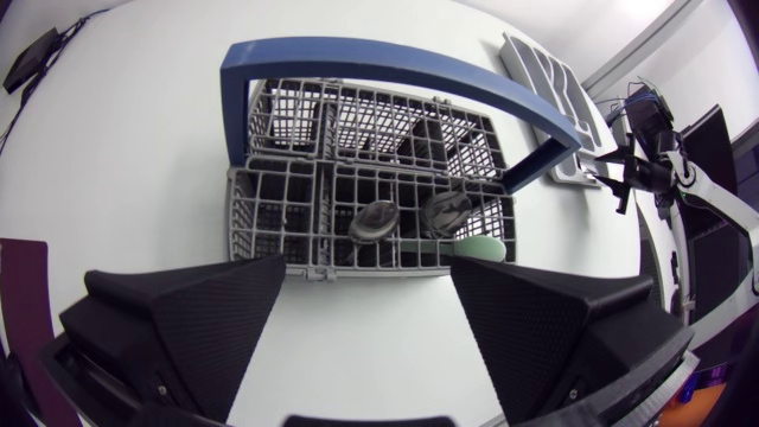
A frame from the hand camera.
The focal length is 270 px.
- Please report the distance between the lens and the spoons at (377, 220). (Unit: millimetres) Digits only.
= 154
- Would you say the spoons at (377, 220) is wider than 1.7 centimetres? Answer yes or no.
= yes
